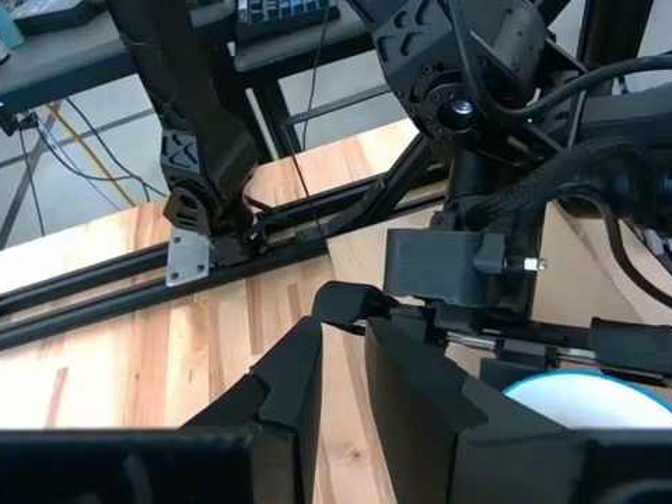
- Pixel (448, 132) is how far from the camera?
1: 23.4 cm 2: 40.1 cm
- 1
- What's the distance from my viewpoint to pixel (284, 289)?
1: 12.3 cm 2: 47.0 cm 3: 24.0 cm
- 2
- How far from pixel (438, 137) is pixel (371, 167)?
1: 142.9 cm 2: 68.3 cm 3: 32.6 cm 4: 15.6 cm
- 3
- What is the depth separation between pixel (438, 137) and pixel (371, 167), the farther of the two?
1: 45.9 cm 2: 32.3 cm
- 2
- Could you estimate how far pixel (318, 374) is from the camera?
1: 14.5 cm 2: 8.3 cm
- 2
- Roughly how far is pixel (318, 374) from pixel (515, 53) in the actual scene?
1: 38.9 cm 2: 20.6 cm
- 2
